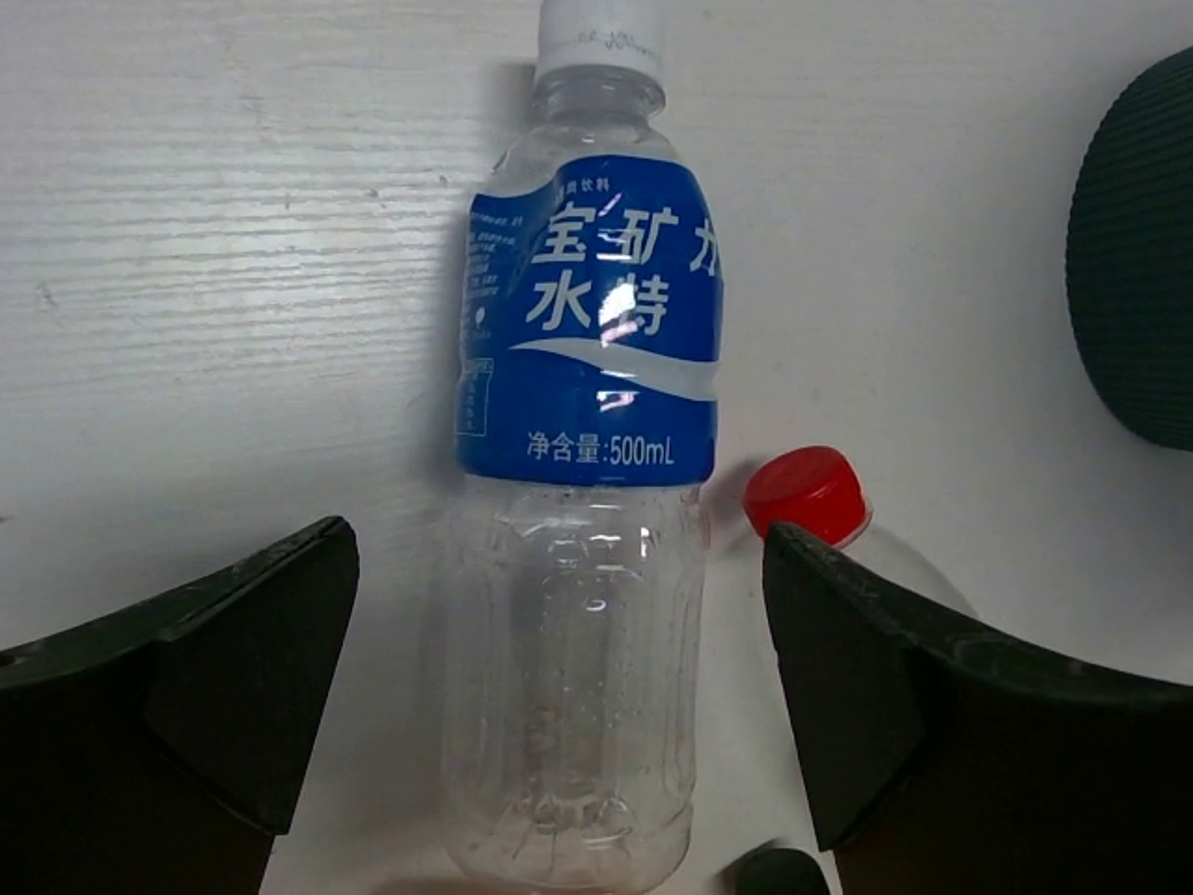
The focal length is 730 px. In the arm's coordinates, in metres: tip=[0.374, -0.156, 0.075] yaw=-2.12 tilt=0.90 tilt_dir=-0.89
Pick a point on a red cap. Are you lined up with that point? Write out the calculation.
Red cap: pixel (806, 493)
Spot straight below the gripper: (527, 524)
Error right in the image ≈ 0.077 m
Error up in the image ≈ 0.004 m
Image right, in the arm's axes = (cos(yaw), sin(yaw)) = (cos(-2.12), sin(-2.12)) = (-0.522, -0.853)
Image up, in the arm's axes = (-sin(yaw), cos(yaw)) = (0.853, -0.522)
Move = error right × image right + error up × image up = 0.077 × (-0.522, -0.853) + 0.004 × (0.853, -0.522) = (-0.037, -0.068) m
Target = tip + move = (0.374, -0.156) + (-0.037, -0.068) = (0.337, -0.224) m
Length of the move = √((-0.037)² + (-0.068)²) = 0.077 m
Lined up (within 0.02 m)? 0.077 ≥ 0.02, so no
